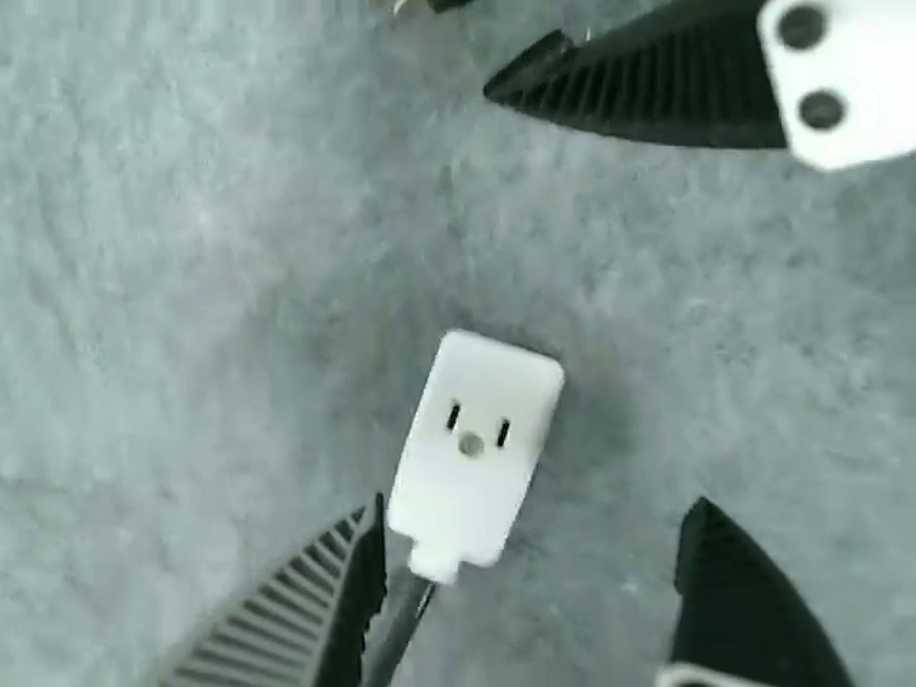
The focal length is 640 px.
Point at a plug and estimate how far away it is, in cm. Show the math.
Position in the image: (491, 394)
Edges: (427, 579), (508, 345)
Size in pixels = √((508 − 427)² + (579 − 345)²) = 248 px
Actual size ≈ 5.9 cm
Distance from the camera = focal length × actual size / size in pixels = 640 × 5.9 / 248 = 15.2 cm
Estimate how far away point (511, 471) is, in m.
0.146
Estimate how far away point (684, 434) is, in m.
0.151
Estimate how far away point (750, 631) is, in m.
0.082
